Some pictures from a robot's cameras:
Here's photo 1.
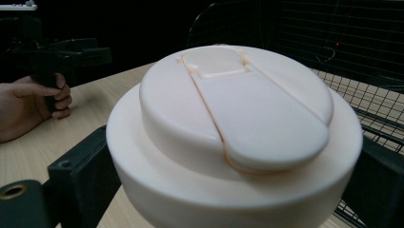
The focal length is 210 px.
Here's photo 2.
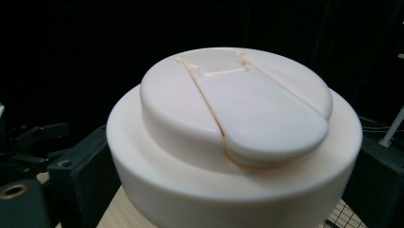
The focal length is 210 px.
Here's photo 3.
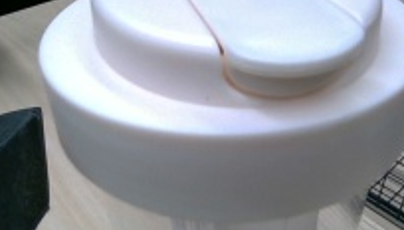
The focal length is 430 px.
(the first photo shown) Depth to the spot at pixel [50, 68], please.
about 29.7 centimeters
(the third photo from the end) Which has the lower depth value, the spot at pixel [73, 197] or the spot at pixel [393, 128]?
the spot at pixel [73, 197]
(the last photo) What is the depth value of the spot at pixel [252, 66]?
about 6.9 centimeters
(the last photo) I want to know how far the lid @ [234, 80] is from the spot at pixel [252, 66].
about 0.4 centimeters
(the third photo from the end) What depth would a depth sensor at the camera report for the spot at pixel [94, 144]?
about 7.2 centimeters
